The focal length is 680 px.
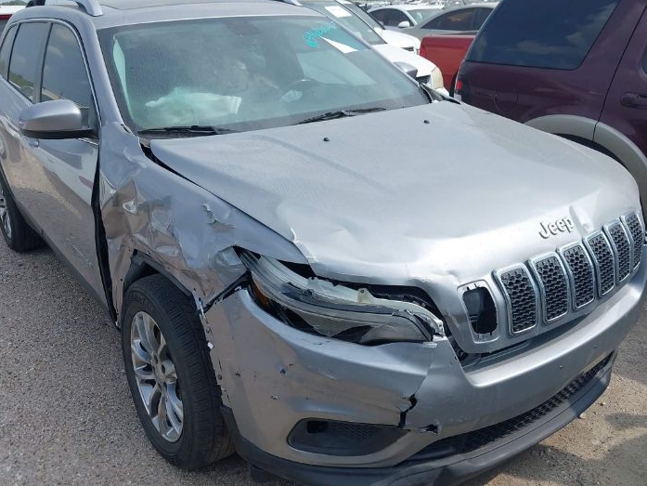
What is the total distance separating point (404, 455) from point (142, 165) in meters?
1.47

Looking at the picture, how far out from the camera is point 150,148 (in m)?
2.75

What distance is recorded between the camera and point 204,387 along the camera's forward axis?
243cm

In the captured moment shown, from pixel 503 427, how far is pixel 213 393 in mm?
1016

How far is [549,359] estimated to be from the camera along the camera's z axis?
2.26 m

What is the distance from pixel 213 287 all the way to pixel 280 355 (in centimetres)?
35

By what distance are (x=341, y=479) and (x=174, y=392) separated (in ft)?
2.75

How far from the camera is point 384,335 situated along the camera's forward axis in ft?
6.74

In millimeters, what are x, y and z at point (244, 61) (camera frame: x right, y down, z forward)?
(-393, -901, 3370)

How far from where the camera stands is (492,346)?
2138 millimetres

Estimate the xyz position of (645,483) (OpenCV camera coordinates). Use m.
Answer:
(1.26, 0.94, 2.73)

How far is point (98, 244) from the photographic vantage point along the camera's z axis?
10.2ft

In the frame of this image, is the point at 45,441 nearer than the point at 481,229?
No

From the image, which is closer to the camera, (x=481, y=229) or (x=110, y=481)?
(x=481, y=229)

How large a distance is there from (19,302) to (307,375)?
10.1 feet

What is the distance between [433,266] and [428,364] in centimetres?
29

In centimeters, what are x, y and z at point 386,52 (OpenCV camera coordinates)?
(80, -240, 859)

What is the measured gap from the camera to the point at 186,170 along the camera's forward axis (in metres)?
2.56

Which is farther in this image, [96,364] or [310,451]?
[96,364]

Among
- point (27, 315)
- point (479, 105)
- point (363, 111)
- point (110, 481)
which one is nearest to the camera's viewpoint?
point (110, 481)

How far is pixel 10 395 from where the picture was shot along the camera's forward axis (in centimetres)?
341

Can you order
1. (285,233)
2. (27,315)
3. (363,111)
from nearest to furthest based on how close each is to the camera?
1. (285,233)
2. (363,111)
3. (27,315)

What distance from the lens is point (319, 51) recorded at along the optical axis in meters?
3.73
